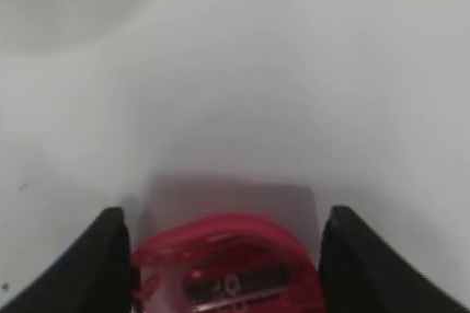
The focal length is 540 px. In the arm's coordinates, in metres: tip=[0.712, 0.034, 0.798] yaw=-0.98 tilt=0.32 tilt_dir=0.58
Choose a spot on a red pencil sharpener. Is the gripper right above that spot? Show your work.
Red pencil sharpener: pixel (232, 297)
Going straight down, the gripper lands at: (223, 223)
Error right in the picture ≈ 0.002 m
Error up in the picture ≈ -0.010 m
Picture right, in the arm's axes = (cos(yaw), sin(yaw)) = (cos(-0.98), sin(-0.98)) = (0.557, -0.830)
Picture up, in the arm's axes = (-sin(yaw), cos(yaw)) = (0.830, 0.557)
Move = error right × picture right + error up × picture up = 0.002 × (0.557, -0.830) + (-0.010) × (0.830, 0.557) = (-0.007, -0.007) m
Target = tip + move = (0.712, 0.034) + (-0.007, -0.007) = (0.705, 0.027) m
Distance to move = √((-0.007)² + (-0.007)²) = 0.010 m
Lined up (within 0.02 m)? 0.010 < 0.02, so yes
